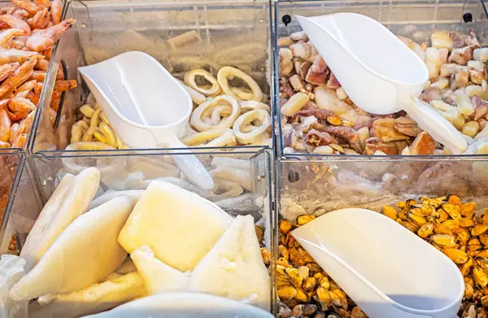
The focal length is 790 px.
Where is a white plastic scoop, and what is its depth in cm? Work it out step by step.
Pixel: (377, 71)
Opposite edges: (296, 15), (465, 149)
Apparent size = √((465 − 296)² + (149 − 15)²) = 216 px
Actual size ≈ 27.5 cm
Depth = focal length × actual size ÷ apparent size = 790 × 27.5 ÷ 216 = 100.6 cm
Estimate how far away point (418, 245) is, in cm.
89.1
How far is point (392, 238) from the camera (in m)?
0.906
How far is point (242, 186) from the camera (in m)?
0.913
